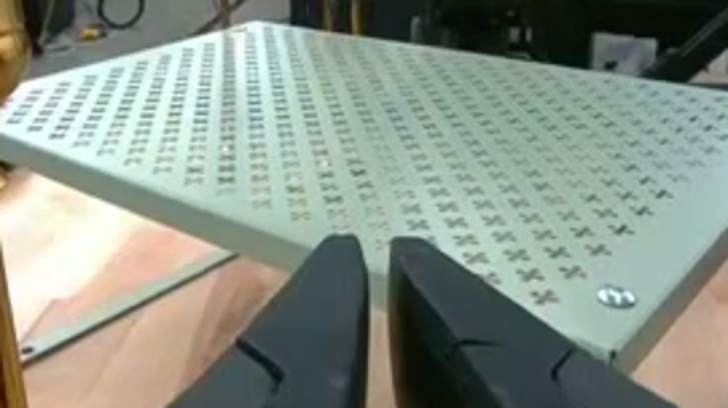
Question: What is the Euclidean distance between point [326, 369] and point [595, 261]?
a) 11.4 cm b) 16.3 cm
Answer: b)

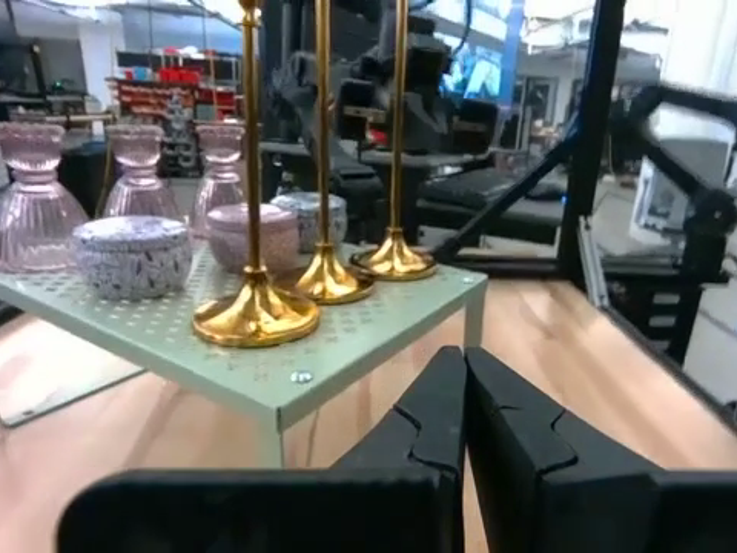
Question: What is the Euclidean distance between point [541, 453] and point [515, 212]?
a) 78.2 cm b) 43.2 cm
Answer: a)

